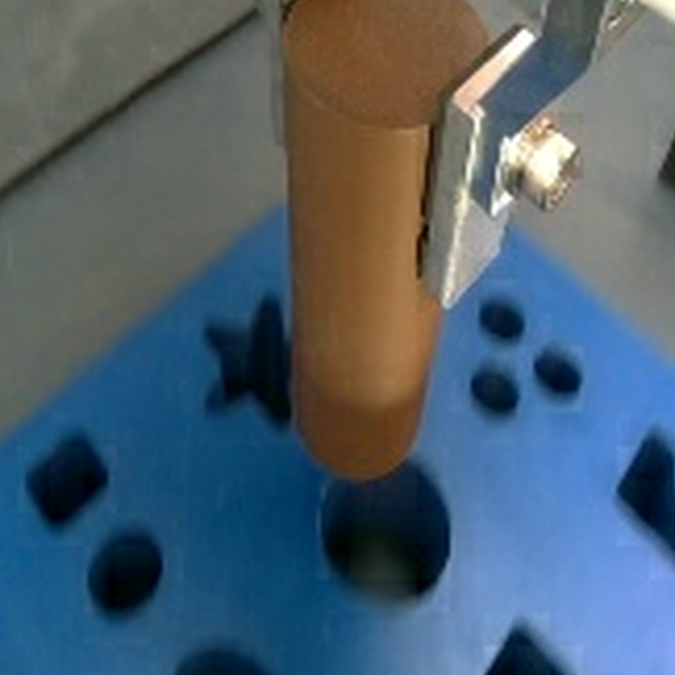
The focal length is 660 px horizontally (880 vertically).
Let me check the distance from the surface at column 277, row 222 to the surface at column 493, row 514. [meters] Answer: around 0.125 metres
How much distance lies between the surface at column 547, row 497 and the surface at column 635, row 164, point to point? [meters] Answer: around 0.228 metres
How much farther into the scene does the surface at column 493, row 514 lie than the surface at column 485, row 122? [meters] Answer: around 0.109 metres
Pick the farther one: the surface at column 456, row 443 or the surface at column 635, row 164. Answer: the surface at column 635, row 164
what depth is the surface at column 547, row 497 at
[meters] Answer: around 0.222 metres
